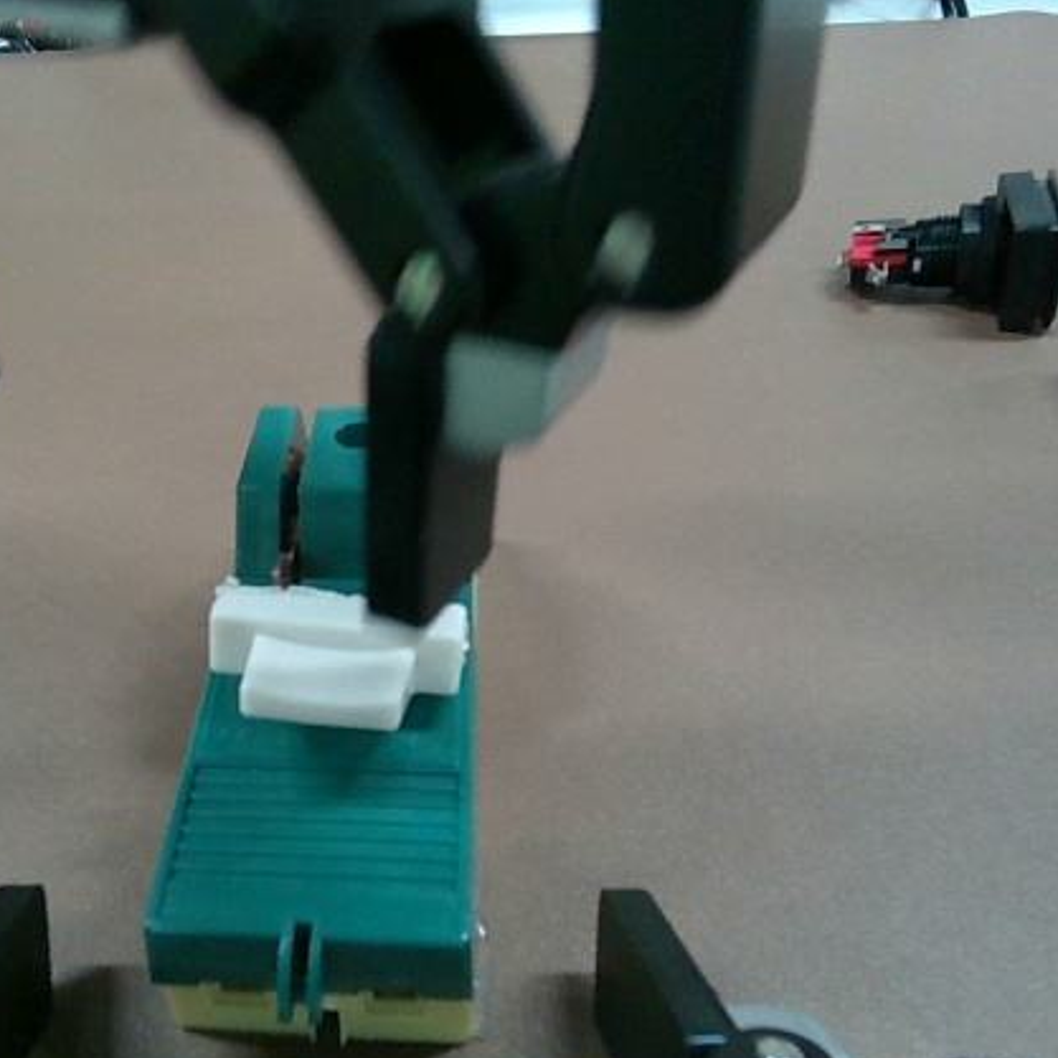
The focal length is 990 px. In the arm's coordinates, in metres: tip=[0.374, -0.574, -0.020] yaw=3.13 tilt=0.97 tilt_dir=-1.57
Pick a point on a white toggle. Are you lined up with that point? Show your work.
White toggle: pixel (336, 663)
Going straight down, the gripper lands at: (324, 948)
Offset right in the image ≈ 0.005 m
Offset up in the image ≈ 0.013 m
Image right, in the arm's axes = (cos(yaw), sin(yaw)) = (cos(3.13), sin(3.13)) = (-1.000, 0.012)
Image up, in the arm's axes = (-sin(yaw), cos(yaw)) = (-0.012, -1.000)
Move = offset right · image right + offset up · image up = 0.005 · (-1.000, 0.012) + 0.013 · (-0.012, -1.000) = (-0.005, -0.013) m
Target = tip + move = (0.374, -0.574) + (-0.005, -0.013) = (0.369, -0.587) m
Distance to move = √((-0.005)² + (-0.013)²) = 0.014 m
Lined up (within 0.02 m)? 0.014 < 0.02, so yes
